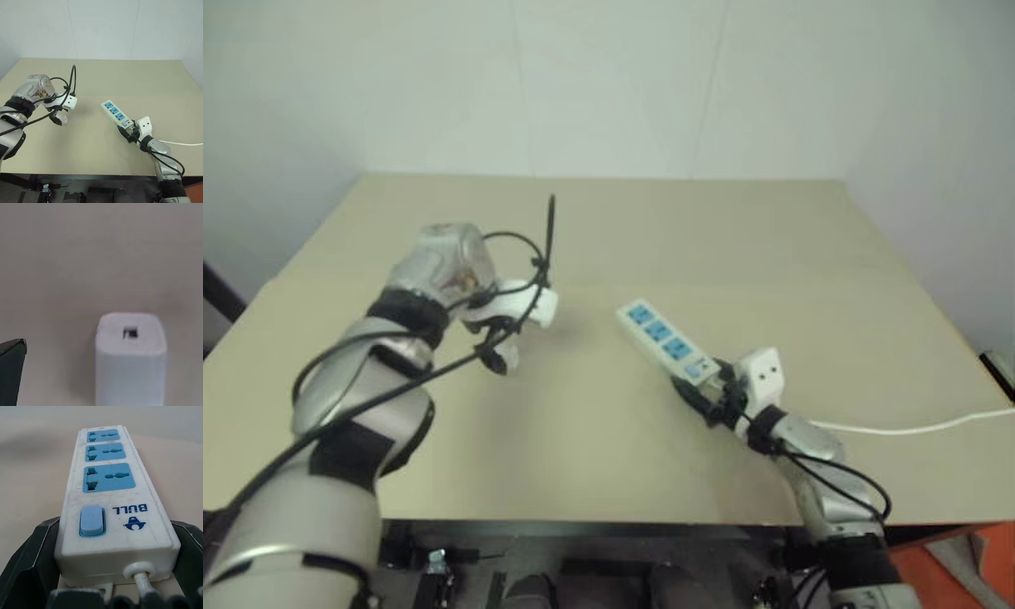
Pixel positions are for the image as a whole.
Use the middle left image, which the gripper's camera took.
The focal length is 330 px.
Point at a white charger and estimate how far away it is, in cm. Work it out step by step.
Pixel: (129, 404)
Edges: (96, 394), (164, 394)
Size in pixels = 164 - 96 = 68 px
Physical size ≈ 2.3 cm
Depth = focal length · physical size / size in pixels = 330 · 2.3 / 68 = 11.2 cm
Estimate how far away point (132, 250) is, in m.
0.121
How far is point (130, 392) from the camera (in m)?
0.106
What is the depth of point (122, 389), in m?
0.106
